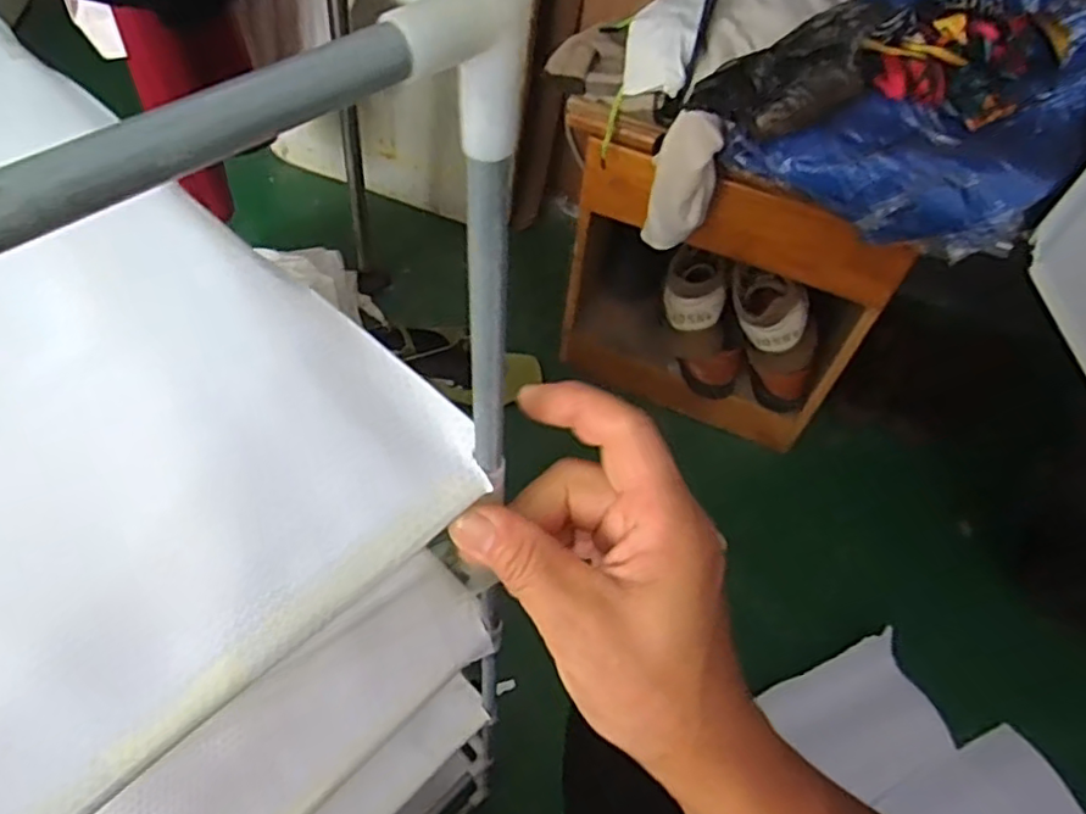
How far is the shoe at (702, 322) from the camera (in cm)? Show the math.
Edge pixels: (690, 247), (712, 399)
Physical span parallel to the image plane ≈ 22.7 cm
Span in pixels = √((712 − 690)² + (399 − 247)²) = 154 px
Focal length ≈ 720 px
Depth = focal length × physical span / span in pixels = 720 × 22.7 / 154 = 106.1 cm
